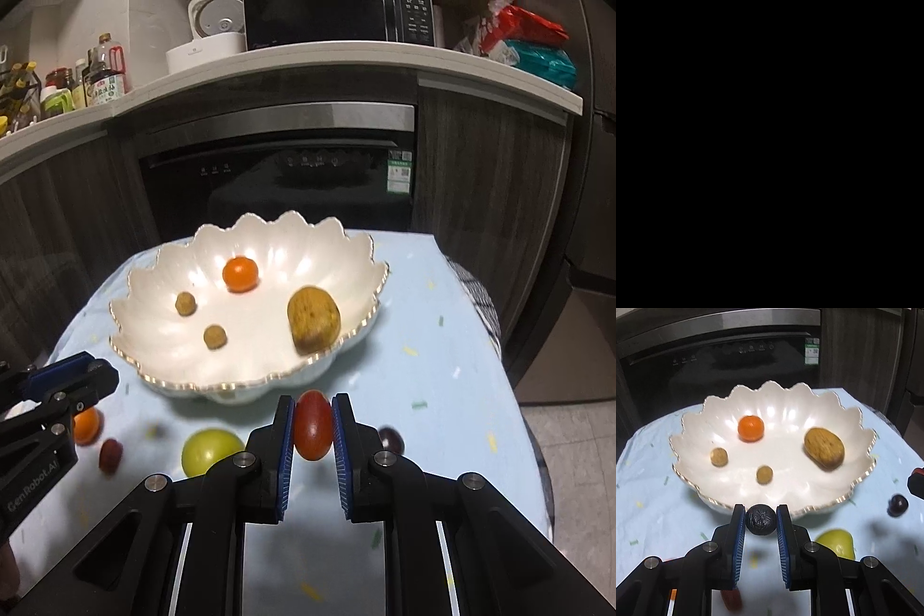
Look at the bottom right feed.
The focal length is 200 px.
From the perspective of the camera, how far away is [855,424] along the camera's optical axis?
276mm

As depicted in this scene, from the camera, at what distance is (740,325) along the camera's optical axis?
40.5 centimetres

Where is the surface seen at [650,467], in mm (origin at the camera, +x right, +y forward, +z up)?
(-205, 288, -10)

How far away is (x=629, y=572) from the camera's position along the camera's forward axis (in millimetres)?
161

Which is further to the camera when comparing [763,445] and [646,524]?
[763,445]

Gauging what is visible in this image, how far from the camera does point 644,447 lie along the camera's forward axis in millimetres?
326

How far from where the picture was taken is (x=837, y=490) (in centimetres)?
22.1

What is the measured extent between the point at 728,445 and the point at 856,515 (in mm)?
224

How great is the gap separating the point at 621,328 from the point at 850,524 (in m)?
0.665

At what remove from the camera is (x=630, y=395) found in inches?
18.06

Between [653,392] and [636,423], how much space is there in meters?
0.131

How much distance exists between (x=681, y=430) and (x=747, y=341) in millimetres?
293

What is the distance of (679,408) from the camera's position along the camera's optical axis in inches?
21.25

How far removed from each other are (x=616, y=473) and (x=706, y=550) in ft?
1.059

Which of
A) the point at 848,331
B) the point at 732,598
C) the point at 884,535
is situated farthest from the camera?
the point at 848,331

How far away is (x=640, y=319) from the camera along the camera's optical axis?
31.5 centimetres

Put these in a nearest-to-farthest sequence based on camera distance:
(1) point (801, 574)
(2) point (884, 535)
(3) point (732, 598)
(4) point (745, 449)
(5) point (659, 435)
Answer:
(1) point (801, 574) → (3) point (732, 598) → (2) point (884, 535) → (4) point (745, 449) → (5) point (659, 435)

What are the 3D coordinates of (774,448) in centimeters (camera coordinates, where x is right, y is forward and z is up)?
(0.8, 31.0, 2.0)

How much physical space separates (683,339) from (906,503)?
583 mm

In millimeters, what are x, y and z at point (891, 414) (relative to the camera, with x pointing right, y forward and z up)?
(502, 669, 195)

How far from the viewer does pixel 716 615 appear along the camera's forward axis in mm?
143

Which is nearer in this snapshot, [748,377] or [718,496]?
[718,496]

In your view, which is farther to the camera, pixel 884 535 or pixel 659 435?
pixel 659 435
